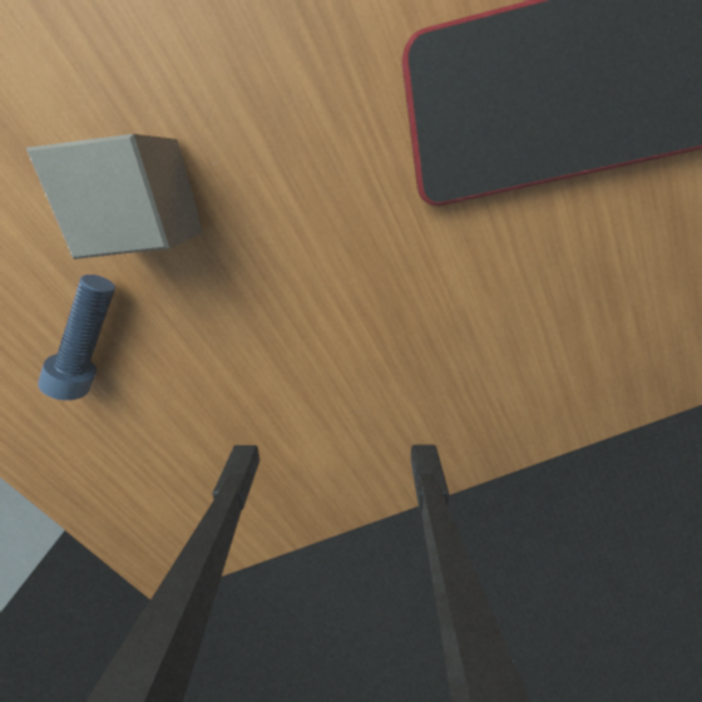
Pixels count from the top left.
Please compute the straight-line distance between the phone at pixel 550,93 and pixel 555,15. 26 mm
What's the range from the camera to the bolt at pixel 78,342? 204 mm
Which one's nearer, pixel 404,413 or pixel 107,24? Pixel 107,24
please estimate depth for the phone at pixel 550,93 163 mm
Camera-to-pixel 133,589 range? 1421 mm
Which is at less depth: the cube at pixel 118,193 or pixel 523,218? The cube at pixel 118,193
